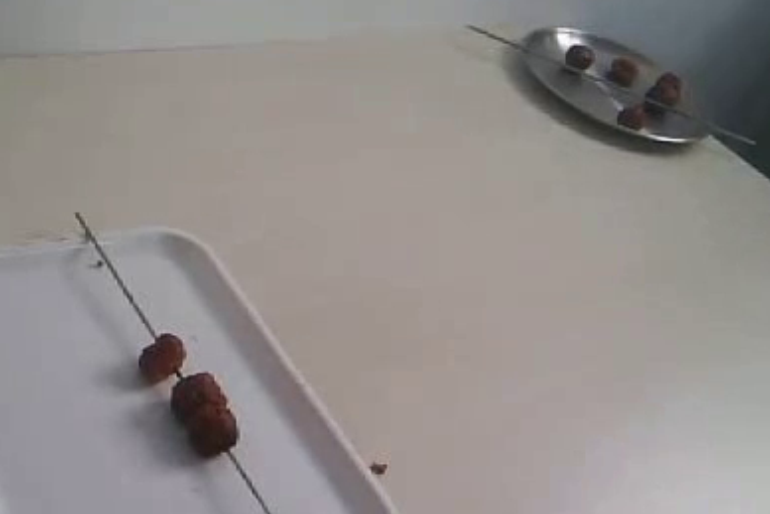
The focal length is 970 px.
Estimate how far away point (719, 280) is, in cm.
76.7
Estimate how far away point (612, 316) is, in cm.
68.9
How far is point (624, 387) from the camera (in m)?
0.64
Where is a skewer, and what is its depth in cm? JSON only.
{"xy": [82, 221], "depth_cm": 58.1}
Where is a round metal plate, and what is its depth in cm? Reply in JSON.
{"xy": [594, 98], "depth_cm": 93.2}
